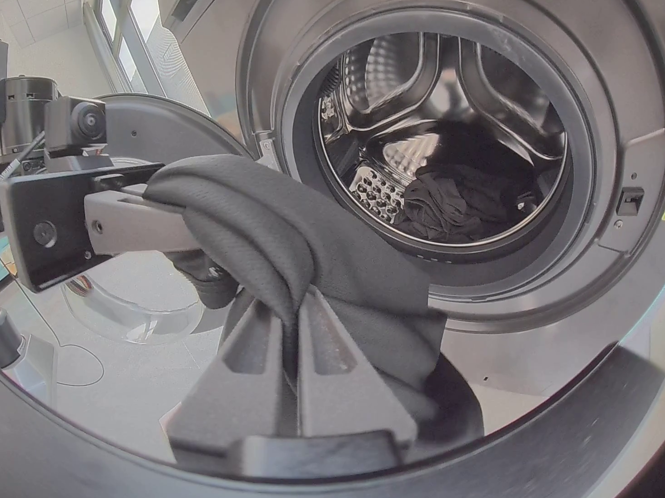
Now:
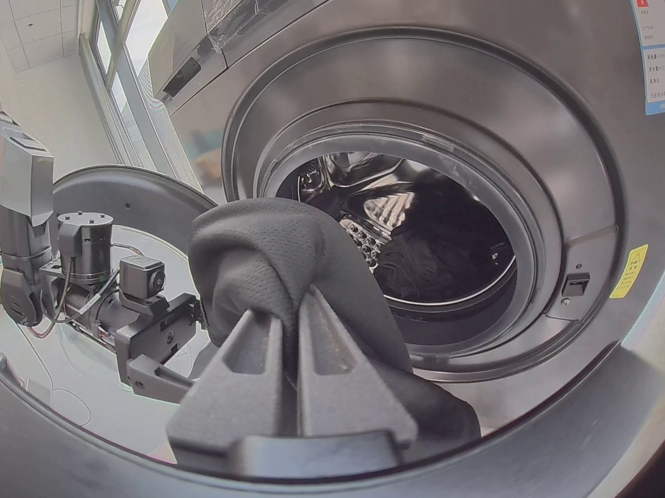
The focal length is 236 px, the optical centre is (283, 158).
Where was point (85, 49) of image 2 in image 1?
[89, 18]
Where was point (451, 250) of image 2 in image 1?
[479, 190]
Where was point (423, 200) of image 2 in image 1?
[447, 143]
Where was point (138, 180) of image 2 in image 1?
[145, 106]
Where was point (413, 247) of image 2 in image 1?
[441, 185]
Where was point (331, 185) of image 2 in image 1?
[349, 129]
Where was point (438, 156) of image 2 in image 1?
[487, 28]
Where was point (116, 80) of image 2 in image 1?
[123, 46]
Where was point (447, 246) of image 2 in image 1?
[475, 187]
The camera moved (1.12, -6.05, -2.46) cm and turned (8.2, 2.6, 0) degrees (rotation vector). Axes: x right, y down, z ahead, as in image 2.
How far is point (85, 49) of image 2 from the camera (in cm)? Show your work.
In image 1: (89, 18)
Lens distortion: too large to triangulate
Depth ~ 273.0 cm
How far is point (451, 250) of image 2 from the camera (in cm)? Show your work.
In image 1: (479, 190)
Lens distortion: too large to triangulate
Depth ~ 33.6 cm
